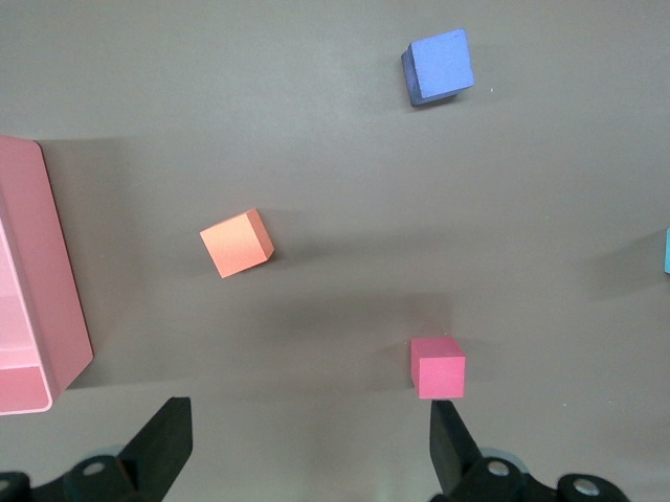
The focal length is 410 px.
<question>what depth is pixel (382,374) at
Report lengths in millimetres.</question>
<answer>roughly 580 millimetres</answer>
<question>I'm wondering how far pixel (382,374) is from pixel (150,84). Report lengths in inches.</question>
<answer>roughly 19.1 inches</answer>
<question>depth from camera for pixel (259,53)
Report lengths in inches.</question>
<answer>roughly 18.8 inches</answer>
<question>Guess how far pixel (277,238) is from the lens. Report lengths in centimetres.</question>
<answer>roughly 53.2 centimetres</answer>
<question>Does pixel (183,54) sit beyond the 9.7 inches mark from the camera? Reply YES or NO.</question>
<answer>YES</answer>
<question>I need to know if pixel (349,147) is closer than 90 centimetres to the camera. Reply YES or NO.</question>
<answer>YES</answer>
